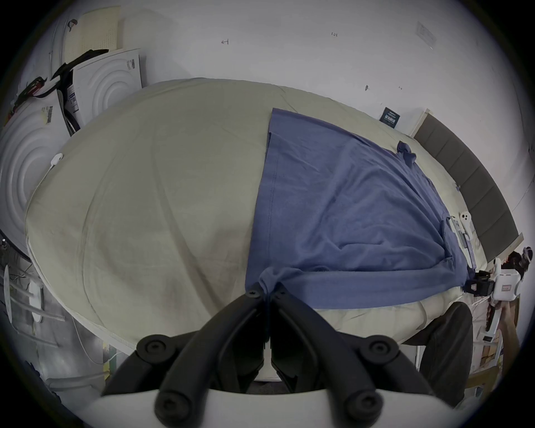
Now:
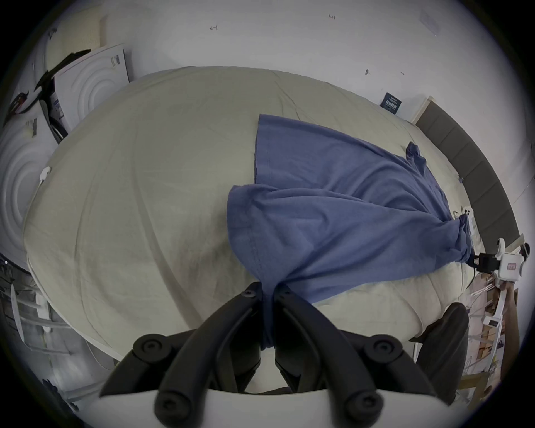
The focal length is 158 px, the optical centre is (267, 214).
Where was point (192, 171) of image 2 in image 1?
[209, 161]
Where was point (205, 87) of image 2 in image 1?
[217, 96]
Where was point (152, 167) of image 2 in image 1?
[171, 156]
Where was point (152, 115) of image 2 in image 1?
[169, 116]
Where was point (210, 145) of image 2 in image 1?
[225, 142]
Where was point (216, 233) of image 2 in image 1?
[230, 210]
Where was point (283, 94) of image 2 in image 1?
[288, 106]
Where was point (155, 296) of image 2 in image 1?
[164, 263]
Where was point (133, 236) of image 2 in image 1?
[149, 209]
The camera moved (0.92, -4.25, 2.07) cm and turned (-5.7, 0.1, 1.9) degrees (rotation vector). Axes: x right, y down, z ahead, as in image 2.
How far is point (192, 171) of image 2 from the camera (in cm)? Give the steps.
Match in image 1: (209, 161)
Lens distortion: too large to triangulate
Estimated depth ≈ 19.8 cm
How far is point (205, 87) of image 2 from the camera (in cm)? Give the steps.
Match in image 1: (217, 96)
Lens distortion: too large to triangulate
Estimated depth ≈ 36.4 cm
